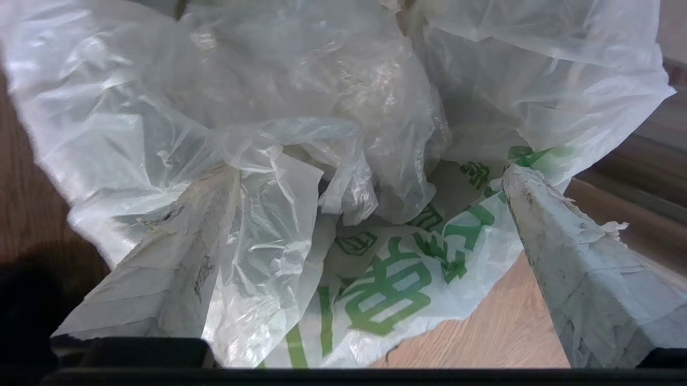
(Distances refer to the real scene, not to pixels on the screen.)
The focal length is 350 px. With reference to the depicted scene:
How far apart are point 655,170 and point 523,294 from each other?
0.378 m

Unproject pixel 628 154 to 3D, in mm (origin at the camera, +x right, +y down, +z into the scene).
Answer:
(288, -43, 344)

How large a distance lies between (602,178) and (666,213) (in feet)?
0.229

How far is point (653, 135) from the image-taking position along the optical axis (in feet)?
1.097

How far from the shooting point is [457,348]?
0.669 meters

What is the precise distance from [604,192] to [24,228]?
648 mm

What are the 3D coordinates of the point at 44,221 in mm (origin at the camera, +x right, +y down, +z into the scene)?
(-350, 29, 402)

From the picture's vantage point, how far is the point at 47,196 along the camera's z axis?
0.392 meters

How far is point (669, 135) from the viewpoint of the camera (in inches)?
12.75

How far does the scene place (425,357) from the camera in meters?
0.661

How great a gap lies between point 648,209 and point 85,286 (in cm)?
64.1

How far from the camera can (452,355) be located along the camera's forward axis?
0.675 meters

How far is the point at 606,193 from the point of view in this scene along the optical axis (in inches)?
13.98

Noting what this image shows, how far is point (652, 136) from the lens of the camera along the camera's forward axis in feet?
1.097

